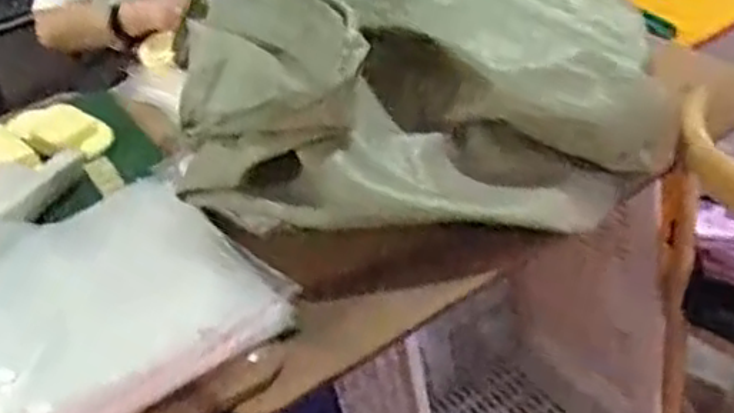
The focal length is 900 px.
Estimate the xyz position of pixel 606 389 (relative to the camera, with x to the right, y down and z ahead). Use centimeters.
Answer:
(42.8, 32.7, 157.2)

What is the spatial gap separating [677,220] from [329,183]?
0.526 m

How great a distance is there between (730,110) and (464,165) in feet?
1.468

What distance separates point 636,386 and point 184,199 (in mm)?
840

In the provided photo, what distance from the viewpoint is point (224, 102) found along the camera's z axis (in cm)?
119.9

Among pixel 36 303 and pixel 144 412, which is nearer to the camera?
pixel 144 412

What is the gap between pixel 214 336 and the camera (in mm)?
1042

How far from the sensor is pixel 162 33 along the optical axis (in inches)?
64.32

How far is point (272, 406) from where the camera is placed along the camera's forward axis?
103.9 centimetres

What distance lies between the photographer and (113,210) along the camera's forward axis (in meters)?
1.242

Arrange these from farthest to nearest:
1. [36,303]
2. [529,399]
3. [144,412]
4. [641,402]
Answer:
[529,399]
[641,402]
[36,303]
[144,412]

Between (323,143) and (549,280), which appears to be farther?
(549,280)

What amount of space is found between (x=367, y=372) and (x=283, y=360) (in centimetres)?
56.7

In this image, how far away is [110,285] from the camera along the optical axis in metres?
1.127

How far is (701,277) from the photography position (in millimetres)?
1239

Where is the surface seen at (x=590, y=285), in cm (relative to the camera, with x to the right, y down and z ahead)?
(41.0, 14.4, 161.5)

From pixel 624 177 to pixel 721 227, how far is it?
21.0 cm

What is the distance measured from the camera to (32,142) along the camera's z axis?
144.3 centimetres

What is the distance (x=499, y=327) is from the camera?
5.673ft

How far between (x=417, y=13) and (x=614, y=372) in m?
0.766

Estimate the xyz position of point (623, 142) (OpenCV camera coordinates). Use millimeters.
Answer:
(318, -80, 1093)

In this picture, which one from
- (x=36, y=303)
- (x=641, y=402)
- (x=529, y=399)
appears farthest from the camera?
(x=529, y=399)

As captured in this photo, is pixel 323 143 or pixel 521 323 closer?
pixel 323 143
